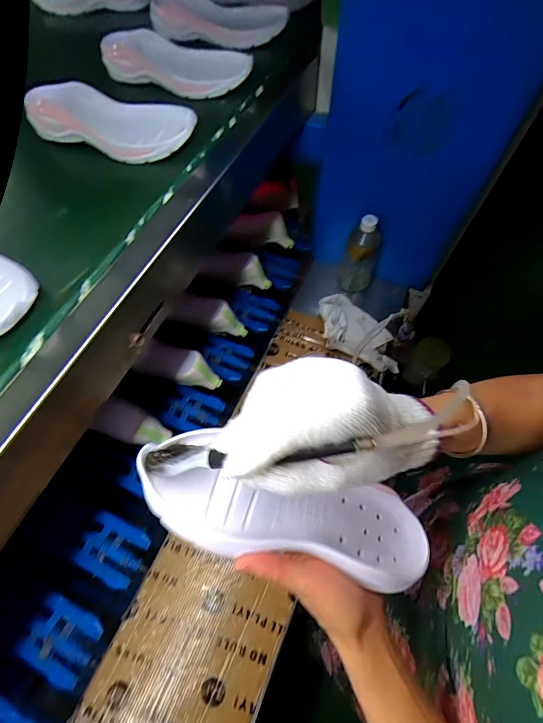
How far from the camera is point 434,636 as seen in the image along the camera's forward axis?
295mm

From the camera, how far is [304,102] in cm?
59.0

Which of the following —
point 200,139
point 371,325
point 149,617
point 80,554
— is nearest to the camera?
point 200,139

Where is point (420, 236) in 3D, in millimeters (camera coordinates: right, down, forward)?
(326, -273, 742)

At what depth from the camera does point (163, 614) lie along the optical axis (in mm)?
526

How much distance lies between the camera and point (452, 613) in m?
0.253

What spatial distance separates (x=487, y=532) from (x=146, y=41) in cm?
73.3

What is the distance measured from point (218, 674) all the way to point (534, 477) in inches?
20.71

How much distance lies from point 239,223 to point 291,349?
369 mm

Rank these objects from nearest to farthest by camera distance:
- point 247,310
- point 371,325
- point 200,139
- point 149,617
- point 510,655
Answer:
point 510,655, point 200,139, point 149,617, point 371,325, point 247,310

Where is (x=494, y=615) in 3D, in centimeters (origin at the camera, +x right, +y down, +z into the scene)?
(13.3, 15.2, 20.3)

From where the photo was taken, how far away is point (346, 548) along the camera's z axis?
0.878 feet

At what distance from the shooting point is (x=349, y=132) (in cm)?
54.0

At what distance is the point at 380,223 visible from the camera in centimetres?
68.1

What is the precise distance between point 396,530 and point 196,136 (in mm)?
513

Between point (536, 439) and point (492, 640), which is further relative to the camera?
point (536, 439)

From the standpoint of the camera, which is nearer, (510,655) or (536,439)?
(510,655)

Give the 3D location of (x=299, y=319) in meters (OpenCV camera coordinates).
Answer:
(0.064, -0.094, 0.768)

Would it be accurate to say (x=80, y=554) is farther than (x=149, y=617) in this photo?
Yes

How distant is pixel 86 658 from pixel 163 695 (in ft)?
0.467

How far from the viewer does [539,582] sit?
0.589 feet

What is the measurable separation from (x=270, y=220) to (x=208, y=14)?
377 mm

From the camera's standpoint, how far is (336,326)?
703mm
